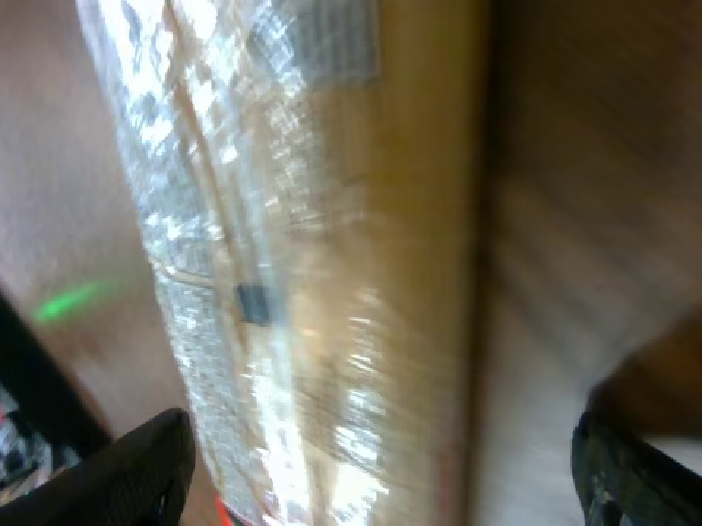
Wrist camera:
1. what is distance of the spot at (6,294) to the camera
358 mm.
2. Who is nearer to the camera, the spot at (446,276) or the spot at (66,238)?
The spot at (446,276).
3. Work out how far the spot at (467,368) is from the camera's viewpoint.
114 mm.
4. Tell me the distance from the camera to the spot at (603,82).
75 mm.
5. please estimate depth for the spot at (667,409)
88 mm.
